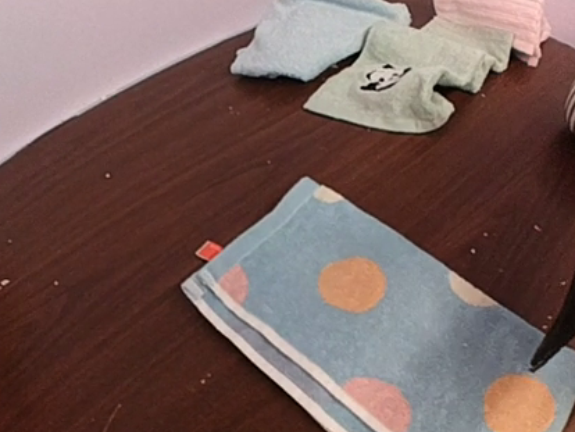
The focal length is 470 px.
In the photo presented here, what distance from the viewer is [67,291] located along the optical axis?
336mm

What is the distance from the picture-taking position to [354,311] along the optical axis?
0.291 metres

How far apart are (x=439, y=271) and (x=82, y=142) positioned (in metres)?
0.379

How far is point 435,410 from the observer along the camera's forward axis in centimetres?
24.2

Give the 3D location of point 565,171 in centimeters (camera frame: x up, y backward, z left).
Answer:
(4.8, -38.9, -26.2)

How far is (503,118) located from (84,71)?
0.476 meters

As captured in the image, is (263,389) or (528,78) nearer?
(263,389)

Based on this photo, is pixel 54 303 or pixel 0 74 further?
pixel 0 74

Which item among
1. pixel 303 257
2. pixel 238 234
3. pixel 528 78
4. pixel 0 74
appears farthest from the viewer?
pixel 528 78

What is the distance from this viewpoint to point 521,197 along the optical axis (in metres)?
0.368

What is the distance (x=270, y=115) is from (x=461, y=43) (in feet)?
0.873

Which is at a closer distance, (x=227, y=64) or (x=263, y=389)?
(x=263, y=389)

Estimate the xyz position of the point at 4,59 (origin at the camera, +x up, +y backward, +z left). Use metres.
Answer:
(0.177, -0.432, 0.309)

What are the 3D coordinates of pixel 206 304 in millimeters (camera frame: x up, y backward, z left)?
(-57, -299, 54)

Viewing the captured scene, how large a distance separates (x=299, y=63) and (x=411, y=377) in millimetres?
350

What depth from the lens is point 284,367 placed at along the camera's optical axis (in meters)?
0.272

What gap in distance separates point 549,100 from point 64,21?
556 millimetres

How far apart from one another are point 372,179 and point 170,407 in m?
0.242

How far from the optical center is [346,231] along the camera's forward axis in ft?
1.089

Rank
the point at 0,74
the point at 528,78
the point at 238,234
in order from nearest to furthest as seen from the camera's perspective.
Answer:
the point at 238,234 < the point at 0,74 < the point at 528,78

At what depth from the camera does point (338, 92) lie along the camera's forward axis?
18.67 inches

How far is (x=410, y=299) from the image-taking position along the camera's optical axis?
293mm

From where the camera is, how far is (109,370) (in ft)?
0.945
